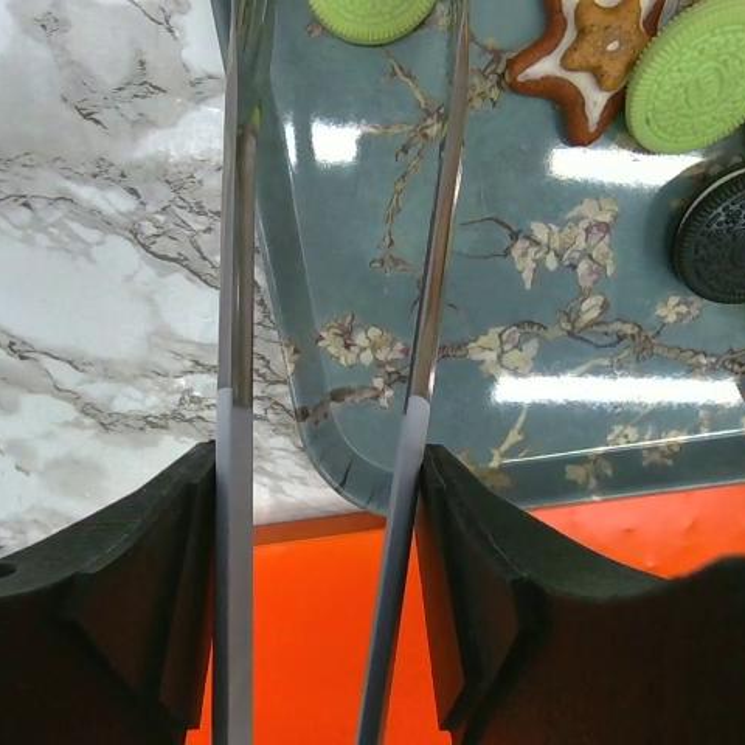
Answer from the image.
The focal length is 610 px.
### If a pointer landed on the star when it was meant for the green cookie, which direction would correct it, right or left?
Right.

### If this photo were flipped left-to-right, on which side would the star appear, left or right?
Left.

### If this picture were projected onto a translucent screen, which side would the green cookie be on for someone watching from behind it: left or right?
Left.

